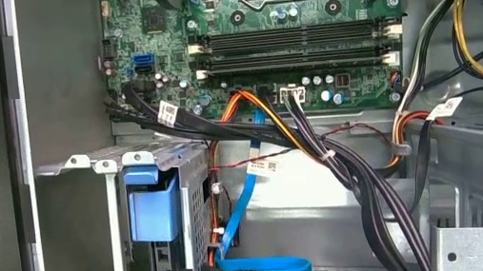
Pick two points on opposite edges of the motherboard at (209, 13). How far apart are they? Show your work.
True size ≈ 24.4 cm
Edge pixels: (102, 13), (401, 13)
Size in the image = 401 − 102 = 299 px
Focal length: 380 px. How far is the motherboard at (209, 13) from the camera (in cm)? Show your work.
Depth = focal length × true size ÷ size in the image = 380 × 24.4 ÷ 299 = 31.0 cm
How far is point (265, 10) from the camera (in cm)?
30.8
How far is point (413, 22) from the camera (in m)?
0.293
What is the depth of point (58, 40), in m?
0.267
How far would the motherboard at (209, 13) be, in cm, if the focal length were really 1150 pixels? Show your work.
Depth = focal length × true size ÷ size in the image = 1150 × 24.4 ÷ 299 = 93.8 cm
